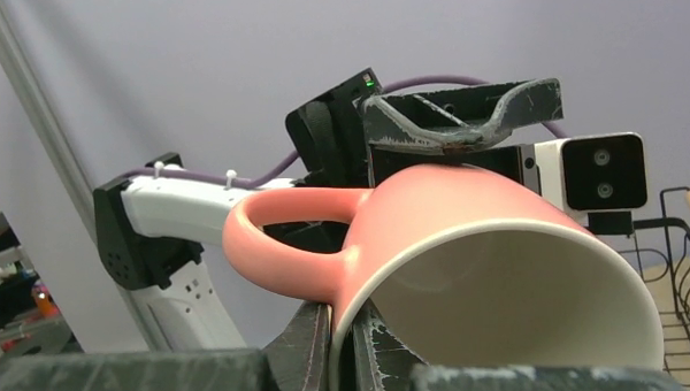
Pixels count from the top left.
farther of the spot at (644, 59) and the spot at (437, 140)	The spot at (644, 59).
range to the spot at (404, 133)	19 centimetres.
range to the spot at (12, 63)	71 centimetres.
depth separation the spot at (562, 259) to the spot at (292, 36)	58 centimetres.
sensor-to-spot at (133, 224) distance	47 centimetres.
